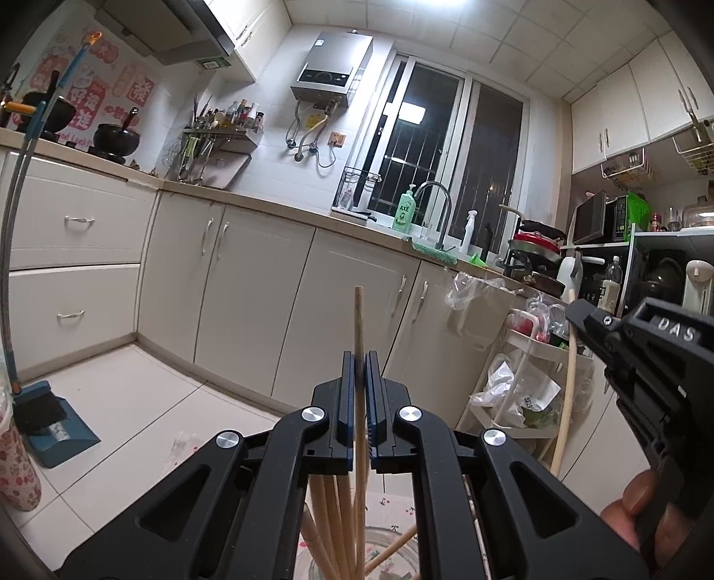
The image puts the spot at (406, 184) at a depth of 1.57 m.
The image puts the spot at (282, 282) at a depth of 0.94 m.
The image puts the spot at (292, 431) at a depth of 0.07 m.
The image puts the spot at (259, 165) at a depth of 1.45 m.
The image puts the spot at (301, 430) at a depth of 0.07 m.
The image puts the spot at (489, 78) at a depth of 1.45 m.
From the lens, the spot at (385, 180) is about 1.57 m away.
